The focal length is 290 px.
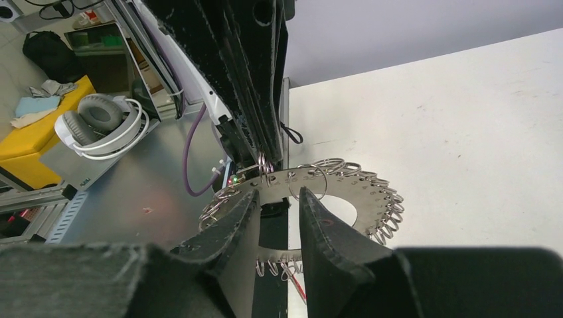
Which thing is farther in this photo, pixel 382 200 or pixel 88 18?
pixel 88 18

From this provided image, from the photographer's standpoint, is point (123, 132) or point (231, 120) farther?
point (123, 132)

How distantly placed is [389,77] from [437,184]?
0.30 metres

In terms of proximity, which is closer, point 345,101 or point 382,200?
point 382,200

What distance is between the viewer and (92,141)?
0.70 m

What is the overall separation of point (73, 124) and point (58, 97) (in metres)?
2.03

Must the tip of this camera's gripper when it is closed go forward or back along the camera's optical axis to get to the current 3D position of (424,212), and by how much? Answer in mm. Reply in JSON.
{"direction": "forward", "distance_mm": 247}

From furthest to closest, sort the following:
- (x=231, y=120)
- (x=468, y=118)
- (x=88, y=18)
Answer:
1. (x=88, y=18)
2. (x=468, y=118)
3. (x=231, y=120)

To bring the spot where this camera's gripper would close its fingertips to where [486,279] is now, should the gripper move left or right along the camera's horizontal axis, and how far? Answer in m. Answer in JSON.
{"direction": "right", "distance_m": 0.023}

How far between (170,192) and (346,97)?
1.375 feet

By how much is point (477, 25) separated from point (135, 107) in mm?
827

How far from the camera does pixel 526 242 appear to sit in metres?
0.34

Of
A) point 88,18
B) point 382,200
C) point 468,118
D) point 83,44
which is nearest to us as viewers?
point 382,200

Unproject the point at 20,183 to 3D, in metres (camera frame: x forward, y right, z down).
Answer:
(2.111, -1.944, 0.167)

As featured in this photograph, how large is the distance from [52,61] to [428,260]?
10.013 feet

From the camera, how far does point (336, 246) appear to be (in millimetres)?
75

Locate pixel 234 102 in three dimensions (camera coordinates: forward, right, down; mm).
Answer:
(136, -23, -28)

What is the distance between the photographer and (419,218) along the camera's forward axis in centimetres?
39.3

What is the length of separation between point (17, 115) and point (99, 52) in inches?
81.92

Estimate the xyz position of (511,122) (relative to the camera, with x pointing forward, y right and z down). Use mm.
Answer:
(460, 372, -63)

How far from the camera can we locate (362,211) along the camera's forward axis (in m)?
0.18

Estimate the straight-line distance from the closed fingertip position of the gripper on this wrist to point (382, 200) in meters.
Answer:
0.07

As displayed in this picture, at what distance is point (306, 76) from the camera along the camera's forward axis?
740 mm

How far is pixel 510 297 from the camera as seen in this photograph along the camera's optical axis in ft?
0.10

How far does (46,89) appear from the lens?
2301 mm

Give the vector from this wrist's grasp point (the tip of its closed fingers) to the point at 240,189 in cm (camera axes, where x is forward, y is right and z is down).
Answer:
(1.9, -2.3, -0.1)

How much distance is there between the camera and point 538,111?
0.46m
